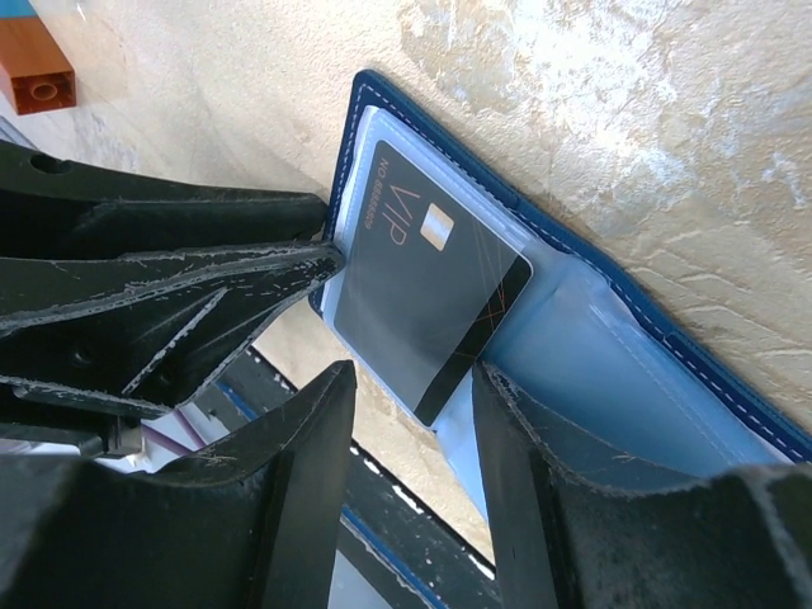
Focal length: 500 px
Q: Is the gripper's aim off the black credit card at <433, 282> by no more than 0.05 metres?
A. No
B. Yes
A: B. Yes
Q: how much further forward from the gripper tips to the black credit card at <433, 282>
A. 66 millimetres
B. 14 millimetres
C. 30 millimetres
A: B. 14 millimetres
